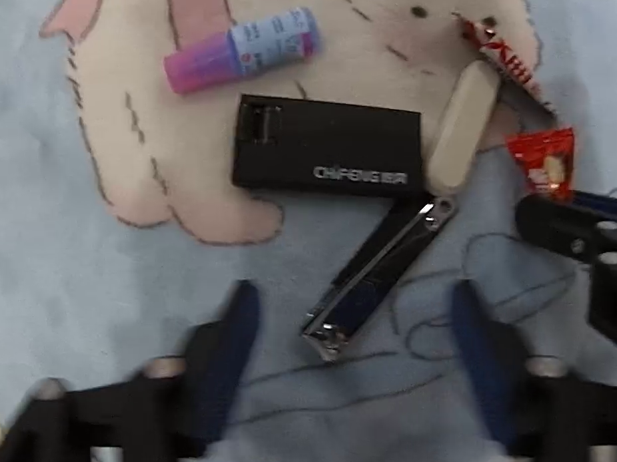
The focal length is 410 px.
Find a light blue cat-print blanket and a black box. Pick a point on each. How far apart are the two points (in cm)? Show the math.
Light blue cat-print blanket: pixel (40, 214), depth ≈ 12.0 cm
Black box: pixel (310, 146), depth ≈ 14.0 cm
Gap across the image ≈ 10.6 cm
Depth gap = 14.0 - 12.0 = 2.0 cm
Distance = sqrt(gap across the image^2 + depth gap^2) = sqrt(10.6^2 + 2.0^2) = 10.8 cm
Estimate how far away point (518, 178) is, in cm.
16.5
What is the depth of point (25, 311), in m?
0.11
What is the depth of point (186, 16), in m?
0.14
